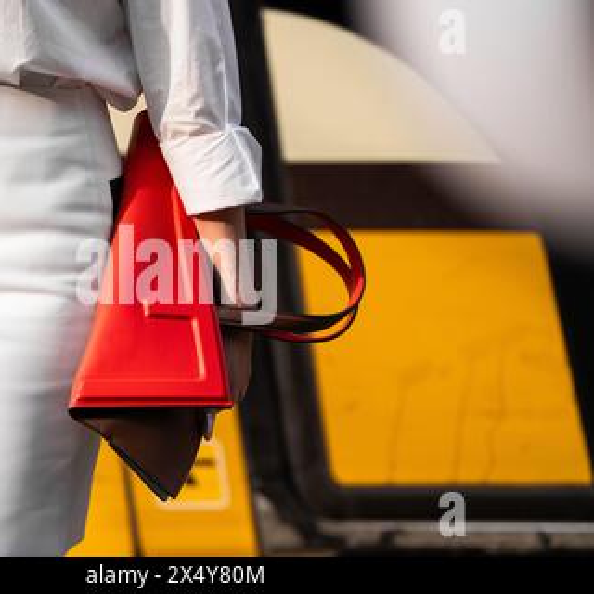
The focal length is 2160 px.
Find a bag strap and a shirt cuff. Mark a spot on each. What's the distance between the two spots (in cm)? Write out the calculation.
Bag strap: pixel (322, 251), depth ≈ 269.6 cm
Shirt cuff: pixel (216, 169), depth ≈ 248.5 cm
Difference in the image plane ≈ 16.2 cm
Depth difference = 269.6 - 248.5 = 21.1 cm
Straight-line distance = sqrt(difference in the image plane^2 + depth difference^2) = sqrt(16.2^2 + 21.1^2) = 26.6 cm
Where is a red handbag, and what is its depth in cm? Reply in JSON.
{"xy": [177, 336], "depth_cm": 250.7}
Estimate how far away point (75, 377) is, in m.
2.499
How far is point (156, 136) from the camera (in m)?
2.542
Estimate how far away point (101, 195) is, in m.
2.525
